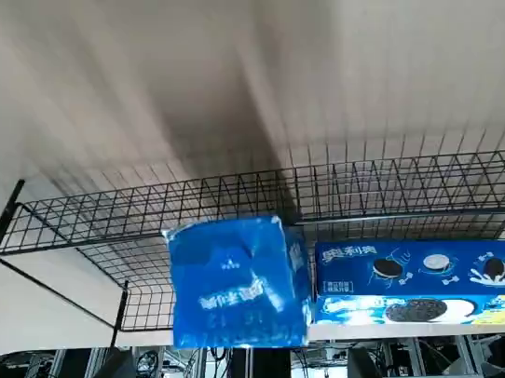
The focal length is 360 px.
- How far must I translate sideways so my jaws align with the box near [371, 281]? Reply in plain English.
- Something like 9.5 centimeters to the right.
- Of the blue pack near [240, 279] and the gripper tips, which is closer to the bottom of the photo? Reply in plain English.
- The gripper tips are nearer the bottom of the photo than the blue pack near [240, 279].
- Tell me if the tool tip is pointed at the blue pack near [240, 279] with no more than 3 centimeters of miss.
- yep
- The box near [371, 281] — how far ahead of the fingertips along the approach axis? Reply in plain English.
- 13.8 centimeters or so.
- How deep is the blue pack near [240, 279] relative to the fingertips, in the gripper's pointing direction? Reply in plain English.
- 5.1 centimeters from the fingertips.
